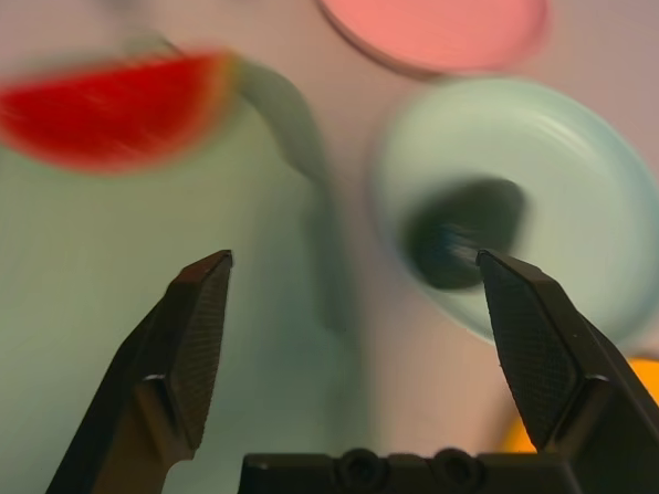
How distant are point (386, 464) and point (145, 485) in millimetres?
45

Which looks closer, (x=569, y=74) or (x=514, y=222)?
(x=514, y=222)

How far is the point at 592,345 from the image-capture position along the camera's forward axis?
0.085m

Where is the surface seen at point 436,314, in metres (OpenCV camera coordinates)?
(0.060, 0.038, 0.249)

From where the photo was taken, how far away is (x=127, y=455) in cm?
7.2

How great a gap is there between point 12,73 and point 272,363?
0.764 ft

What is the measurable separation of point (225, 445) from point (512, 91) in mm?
292

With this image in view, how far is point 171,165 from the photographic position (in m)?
0.249

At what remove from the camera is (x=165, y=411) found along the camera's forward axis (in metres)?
0.082

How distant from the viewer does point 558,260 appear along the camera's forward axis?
269 mm

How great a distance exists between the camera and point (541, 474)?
0.204ft

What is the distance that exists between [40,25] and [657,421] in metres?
0.355

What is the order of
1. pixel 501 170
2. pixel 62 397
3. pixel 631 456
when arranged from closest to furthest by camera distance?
pixel 631 456 → pixel 62 397 → pixel 501 170

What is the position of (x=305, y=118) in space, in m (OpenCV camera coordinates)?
(-0.015, -0.083, 0.280)

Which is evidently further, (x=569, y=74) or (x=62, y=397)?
(x=569, y=74)

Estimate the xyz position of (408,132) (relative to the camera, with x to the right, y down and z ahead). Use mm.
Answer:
(50, -73, 275)

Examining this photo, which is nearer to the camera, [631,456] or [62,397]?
[631,456]

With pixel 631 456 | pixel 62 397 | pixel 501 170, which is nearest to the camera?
pixel 631 456

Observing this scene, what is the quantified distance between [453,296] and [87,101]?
224mm

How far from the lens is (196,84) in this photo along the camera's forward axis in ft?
0.785

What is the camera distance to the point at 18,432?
192mm

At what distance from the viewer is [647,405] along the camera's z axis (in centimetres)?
7.3

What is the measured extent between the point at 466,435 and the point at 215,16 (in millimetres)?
311
